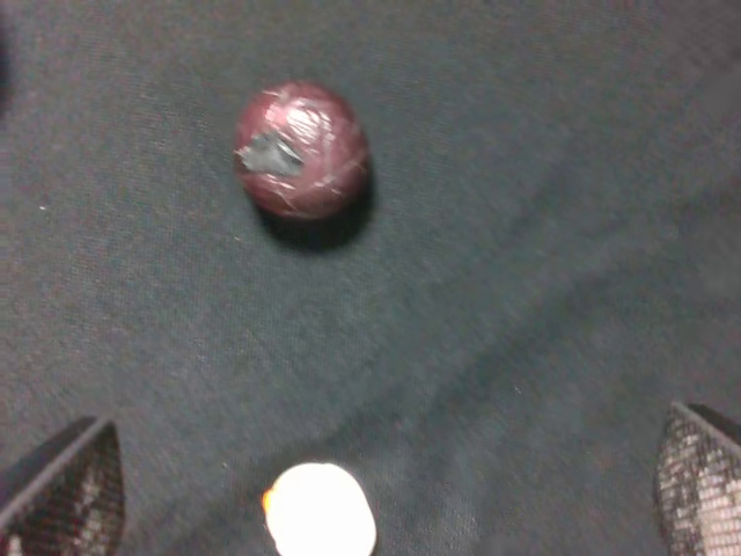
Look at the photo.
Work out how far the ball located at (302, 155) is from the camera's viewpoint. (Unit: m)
From the viewpoint of this photo, the ball located at (302, 155) is 0.291 metres away.
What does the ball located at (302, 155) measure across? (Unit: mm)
To fit around the ball located at (302, 155), the fingers should spread 57 millimetres.
